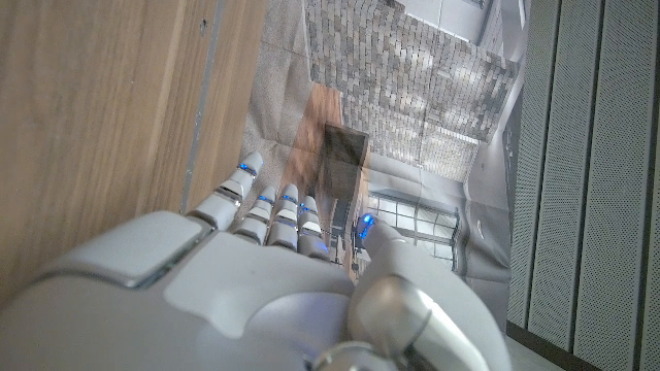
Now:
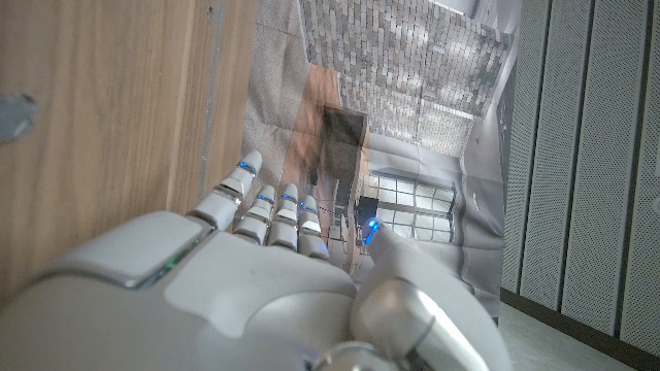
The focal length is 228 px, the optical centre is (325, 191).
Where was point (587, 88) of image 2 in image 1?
[595, 118]
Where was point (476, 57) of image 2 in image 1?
[482, 83]
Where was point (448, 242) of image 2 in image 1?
[450, 271]
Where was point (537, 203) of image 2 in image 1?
[546, 233]
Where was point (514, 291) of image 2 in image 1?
[522, 326]
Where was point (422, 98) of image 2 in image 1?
[425, 121]
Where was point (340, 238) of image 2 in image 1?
[336, 261]
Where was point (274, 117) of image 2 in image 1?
[274, 133]
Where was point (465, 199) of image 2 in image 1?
[469, 226]
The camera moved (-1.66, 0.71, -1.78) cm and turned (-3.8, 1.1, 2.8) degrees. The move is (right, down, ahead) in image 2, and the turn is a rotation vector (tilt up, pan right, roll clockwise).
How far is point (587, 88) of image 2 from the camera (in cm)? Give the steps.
Match in image 1: (595, 118)
Lens distortion: small, but non-square pixels can throw off triangulation
Depth ≈ 109.8 cm
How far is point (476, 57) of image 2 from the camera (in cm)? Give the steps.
Match in image 1: (482, 83)
Lens distortion: small, but non-square pixels can throw off triangulation
Depth ≈ 71.3 cm
